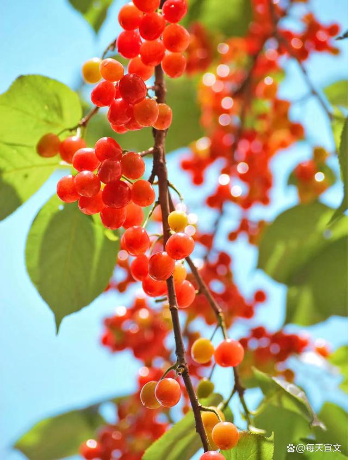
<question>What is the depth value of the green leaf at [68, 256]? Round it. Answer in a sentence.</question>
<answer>The green leaf at [68, 256] sits about 0.41 m away.</answer>
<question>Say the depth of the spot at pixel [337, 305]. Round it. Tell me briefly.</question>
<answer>Depth: 0.47 m.</answer>
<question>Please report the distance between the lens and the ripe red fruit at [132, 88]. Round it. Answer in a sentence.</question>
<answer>That's 0.32 m.</answer>
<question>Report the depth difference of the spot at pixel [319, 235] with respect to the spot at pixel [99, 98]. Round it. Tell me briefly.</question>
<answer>Roughly 0.14 m.</answer>
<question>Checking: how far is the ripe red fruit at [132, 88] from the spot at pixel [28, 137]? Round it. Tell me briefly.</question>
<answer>Best guess: 0.10 m.</answer>
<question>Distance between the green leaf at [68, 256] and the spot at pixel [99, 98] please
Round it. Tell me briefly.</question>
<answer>~0.10 m</answer>
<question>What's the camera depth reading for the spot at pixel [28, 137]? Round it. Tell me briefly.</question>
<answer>Depth: 0.40 m.</answer>
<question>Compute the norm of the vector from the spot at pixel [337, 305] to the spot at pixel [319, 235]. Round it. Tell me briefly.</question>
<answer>Estimated: 0.04 m.</answer>
